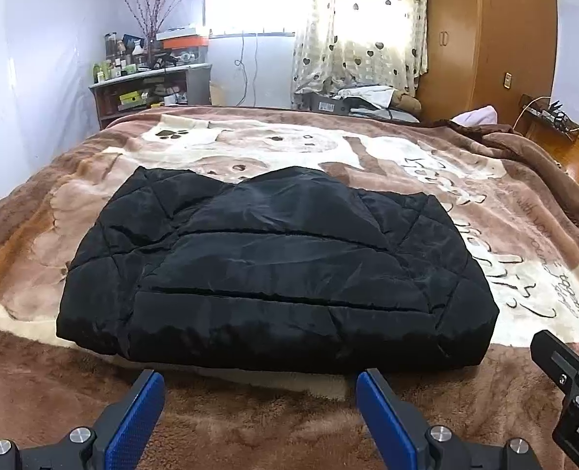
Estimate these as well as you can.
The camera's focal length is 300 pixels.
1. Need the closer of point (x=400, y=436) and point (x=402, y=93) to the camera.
I'd say point (x=400, y=436).
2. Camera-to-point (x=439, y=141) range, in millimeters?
Point (x=439, y=141) sits about 1187 mm away.
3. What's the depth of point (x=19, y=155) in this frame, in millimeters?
1054 mm or so.
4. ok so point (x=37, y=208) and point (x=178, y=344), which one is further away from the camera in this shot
Point (x=37, y=208), I'd say.
